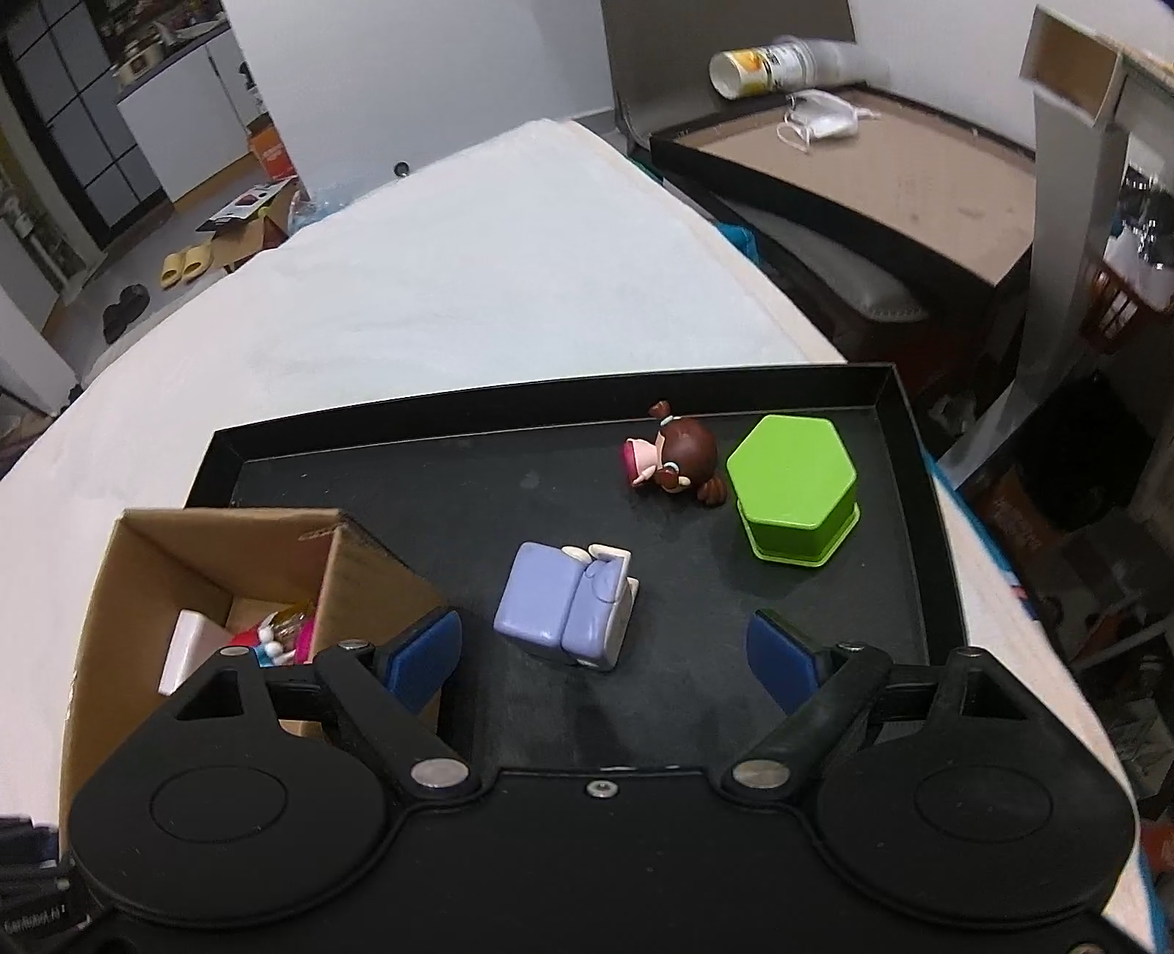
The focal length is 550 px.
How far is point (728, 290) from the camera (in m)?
0.333
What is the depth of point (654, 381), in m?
0.264
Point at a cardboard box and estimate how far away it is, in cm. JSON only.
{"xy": [221, 564], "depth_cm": 22.0}
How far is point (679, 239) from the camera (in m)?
0.366
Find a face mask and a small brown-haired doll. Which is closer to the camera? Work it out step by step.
Face mask: pixel (817, 114), depth ≈ 49.4 cm
Small brown-haired doll: pixel (682, 459), depth ≈ 24.3 cm
Depths: 24.3 < 49.4
Closer: small brown-haired doll
